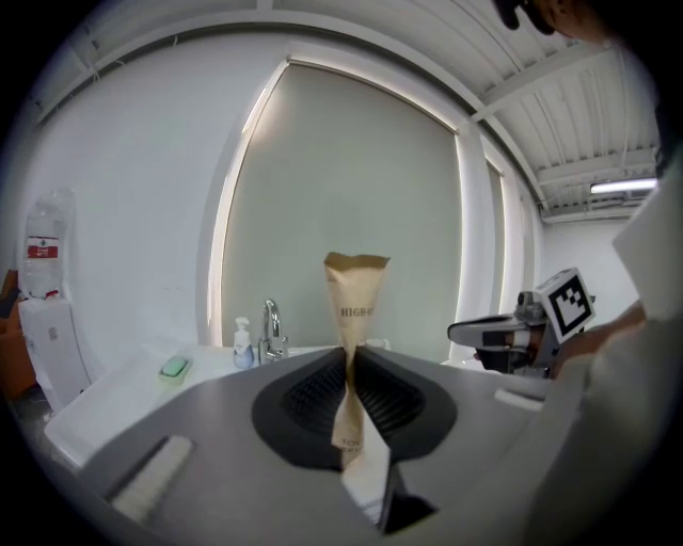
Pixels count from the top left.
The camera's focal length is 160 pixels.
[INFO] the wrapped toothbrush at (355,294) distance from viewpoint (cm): 9.9
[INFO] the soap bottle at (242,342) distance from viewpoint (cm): 40.2
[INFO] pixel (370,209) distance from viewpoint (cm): 78.2
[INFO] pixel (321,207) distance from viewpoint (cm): 69.6
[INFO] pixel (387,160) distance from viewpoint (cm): 81.4
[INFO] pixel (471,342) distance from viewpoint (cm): 17.2
